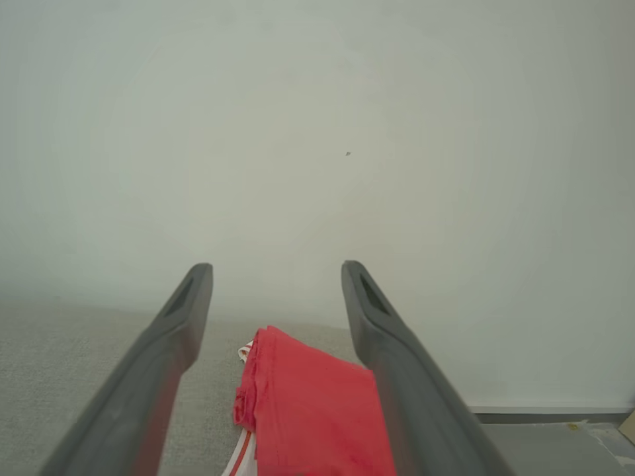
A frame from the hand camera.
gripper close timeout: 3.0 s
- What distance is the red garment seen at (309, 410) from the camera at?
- Approximately 24.0 centimetres.
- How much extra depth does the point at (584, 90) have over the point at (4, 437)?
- Around 30.7 centimetres deeper.
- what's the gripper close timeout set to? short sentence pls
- The gripper close timeout is 3.0 s.
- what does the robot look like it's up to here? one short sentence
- It seems to be reaching in to pick up or fold a piece of cloth.
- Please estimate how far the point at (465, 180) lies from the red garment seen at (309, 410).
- That's roughly 40.9 centimetres.
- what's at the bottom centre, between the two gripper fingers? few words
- a red piece of fabric
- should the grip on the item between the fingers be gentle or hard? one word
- Gentle
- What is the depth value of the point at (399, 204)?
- Roughly 50.0 centimetres from the viewpoint.
